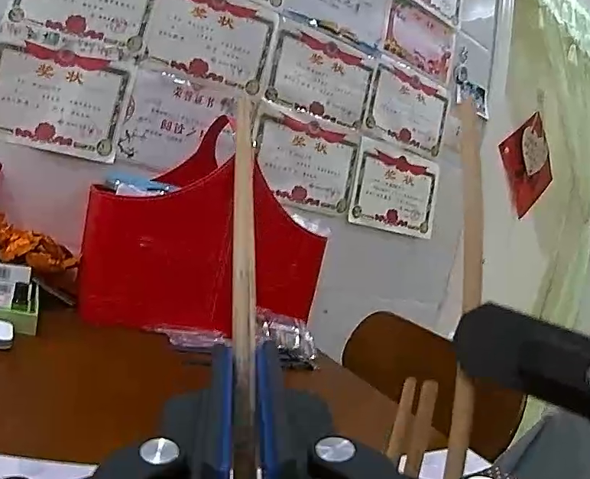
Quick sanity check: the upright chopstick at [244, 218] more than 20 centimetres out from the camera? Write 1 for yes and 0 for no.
0
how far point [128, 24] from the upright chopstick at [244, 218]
79.8 centimetres
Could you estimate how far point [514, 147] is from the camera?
156.9 centimetres
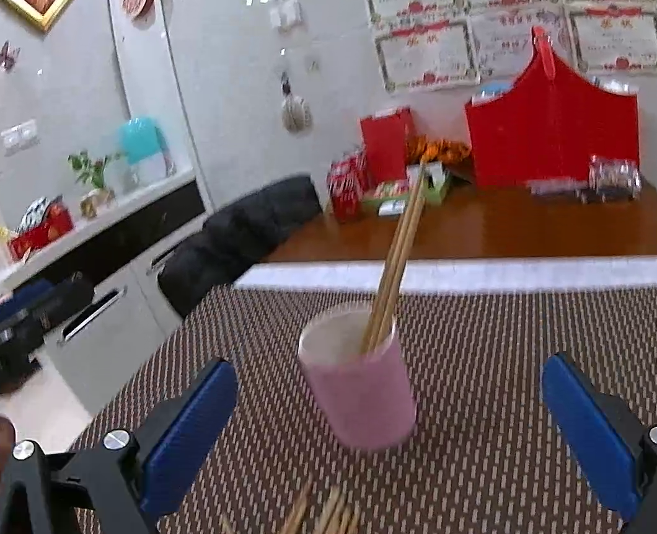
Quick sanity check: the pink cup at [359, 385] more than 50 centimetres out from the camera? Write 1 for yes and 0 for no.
0
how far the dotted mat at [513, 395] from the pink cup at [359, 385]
15.5 centimetres
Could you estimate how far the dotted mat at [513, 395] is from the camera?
31.2 centimetres
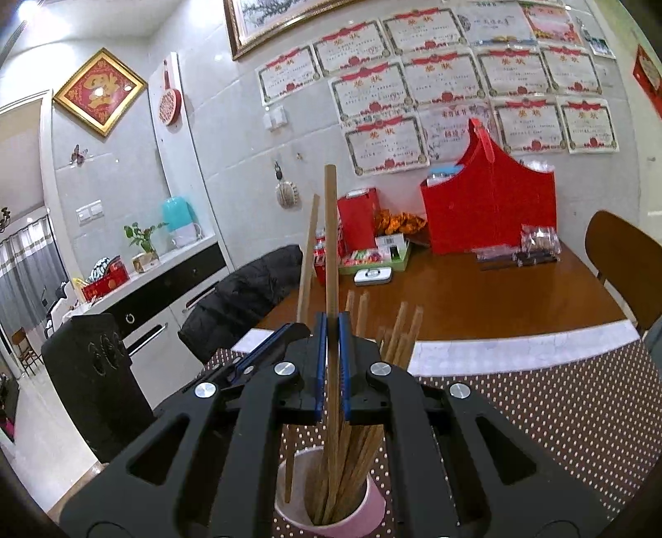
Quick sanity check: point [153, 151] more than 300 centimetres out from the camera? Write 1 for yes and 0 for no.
0
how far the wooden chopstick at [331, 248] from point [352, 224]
69.0 centimetres
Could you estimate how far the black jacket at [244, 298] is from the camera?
68.6 centimetres
